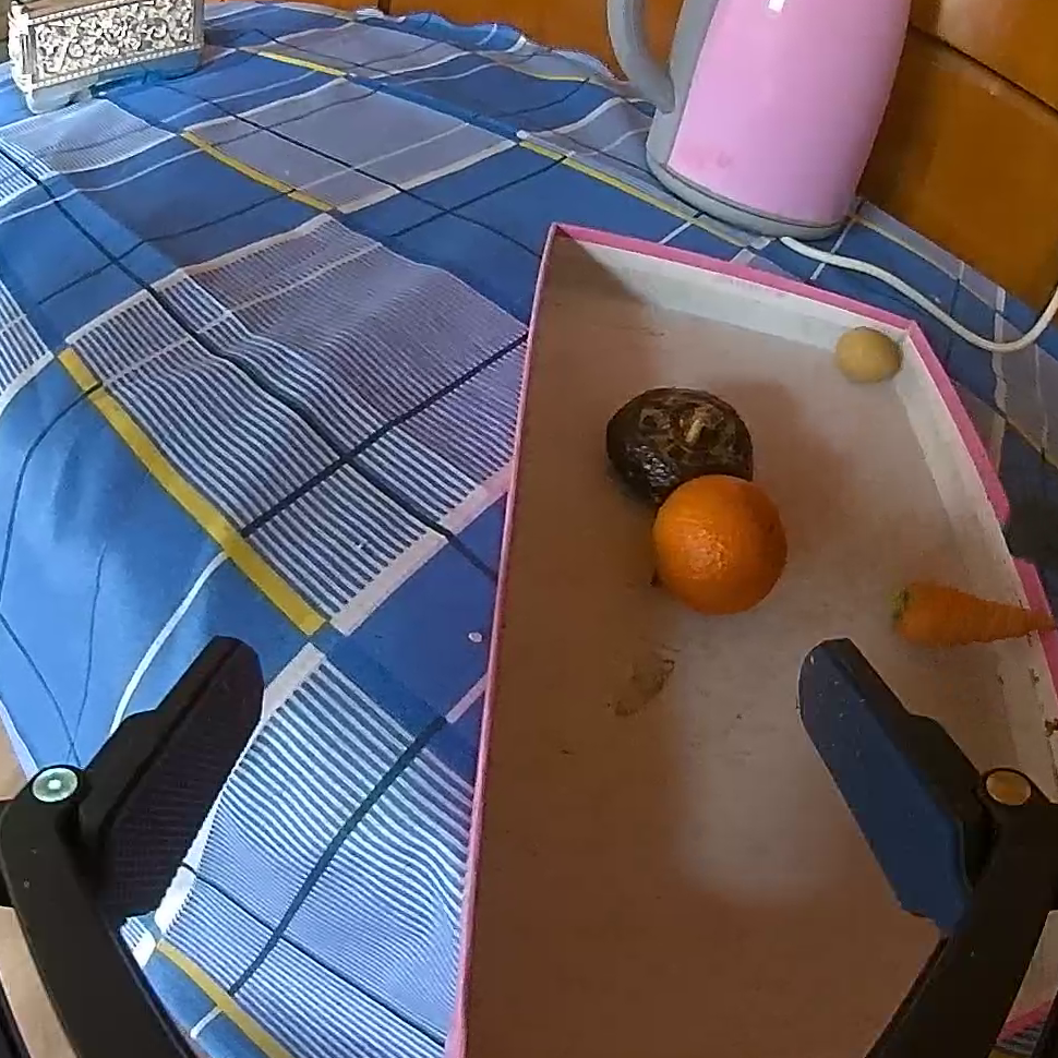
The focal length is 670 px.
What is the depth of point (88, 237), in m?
0.266
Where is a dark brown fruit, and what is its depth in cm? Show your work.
Pixel: (671, 437)
Opposite edges: (608, 459), (744, 422)
Size in pixels = √((744 - 608)² + (459 - 422)²) = 141 px
Actual size ≈ 4.6 cm
Depth = focal length · actual size / size in pixels = 670 · 4.6 / 141 = 21.9 cm
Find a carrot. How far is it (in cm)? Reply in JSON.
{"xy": [930, 614], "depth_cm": 17.9}
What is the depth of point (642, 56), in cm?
33.6
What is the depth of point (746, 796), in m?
0.150
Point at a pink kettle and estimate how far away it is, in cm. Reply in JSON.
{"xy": [767, 97], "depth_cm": 32.3}
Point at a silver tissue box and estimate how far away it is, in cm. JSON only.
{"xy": [125, 24], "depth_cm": 38.5}
